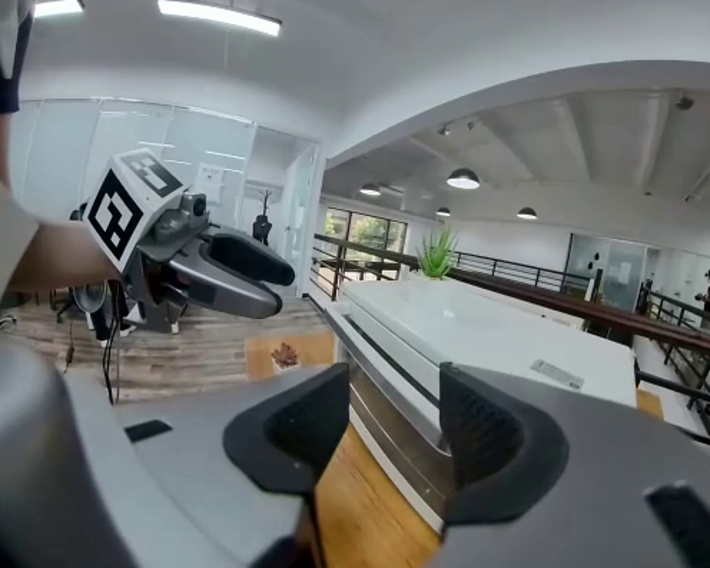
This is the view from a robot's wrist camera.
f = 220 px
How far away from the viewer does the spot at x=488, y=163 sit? approximately 3.65 m
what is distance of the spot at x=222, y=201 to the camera approximately 2.49 m
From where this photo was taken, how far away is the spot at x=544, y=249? approximately 4.11 m
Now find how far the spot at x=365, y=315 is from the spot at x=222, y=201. approximately 2.97 m
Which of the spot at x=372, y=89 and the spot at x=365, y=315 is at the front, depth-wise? the spot at x=365, y=315
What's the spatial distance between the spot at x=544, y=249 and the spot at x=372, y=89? approximately 5.30 m
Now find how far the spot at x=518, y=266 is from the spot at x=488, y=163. approximately 2.85 m
